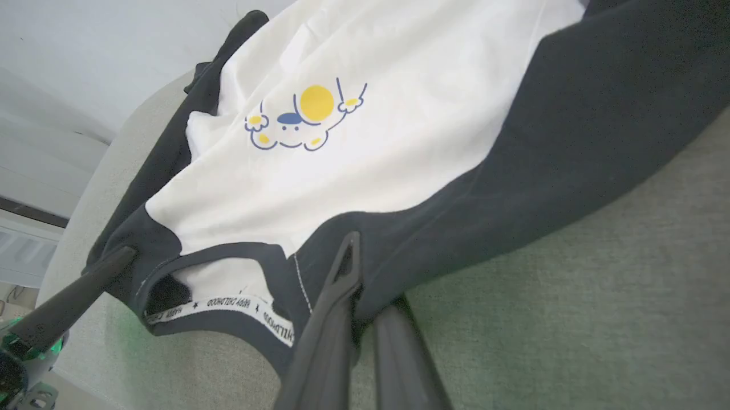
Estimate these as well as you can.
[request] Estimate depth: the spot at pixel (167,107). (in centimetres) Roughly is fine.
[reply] 40 centimetres.
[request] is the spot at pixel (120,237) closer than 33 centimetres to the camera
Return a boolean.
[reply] True
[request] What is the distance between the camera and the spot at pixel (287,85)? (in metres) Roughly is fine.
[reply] 0.20 metres.
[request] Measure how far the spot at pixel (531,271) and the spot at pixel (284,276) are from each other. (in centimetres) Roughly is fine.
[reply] 12 centimetres.
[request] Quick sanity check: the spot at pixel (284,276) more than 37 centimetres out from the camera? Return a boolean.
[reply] False
